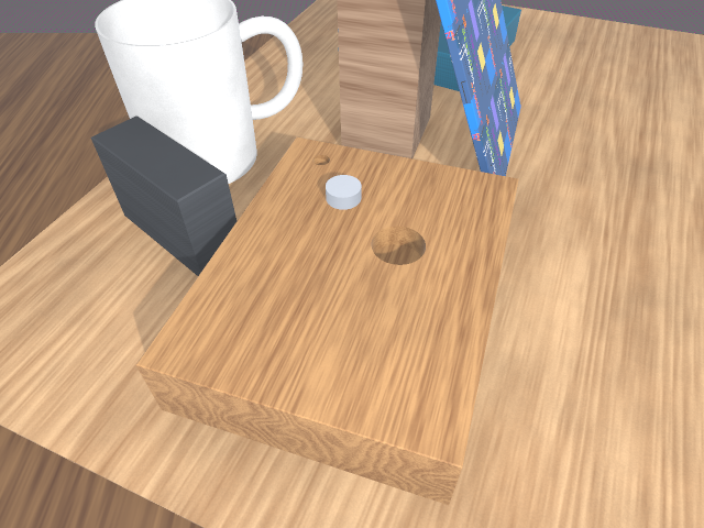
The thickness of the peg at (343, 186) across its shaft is 0.019 meters.
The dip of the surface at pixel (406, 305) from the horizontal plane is 0°.
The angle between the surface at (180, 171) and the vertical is 90°.
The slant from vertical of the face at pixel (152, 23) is 1°.
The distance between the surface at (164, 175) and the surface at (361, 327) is 0.126 meters.
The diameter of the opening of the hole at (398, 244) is 0.026 meters.
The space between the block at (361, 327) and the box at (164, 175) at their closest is 0.008 meters.
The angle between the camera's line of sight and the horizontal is 47°.
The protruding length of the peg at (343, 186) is 0.008 meters.
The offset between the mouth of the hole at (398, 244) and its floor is 0.013 meters.
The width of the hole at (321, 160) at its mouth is 0.010 meters.
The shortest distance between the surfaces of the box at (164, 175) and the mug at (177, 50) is 0.005 meters.
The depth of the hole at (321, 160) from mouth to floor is 0.005 meters.
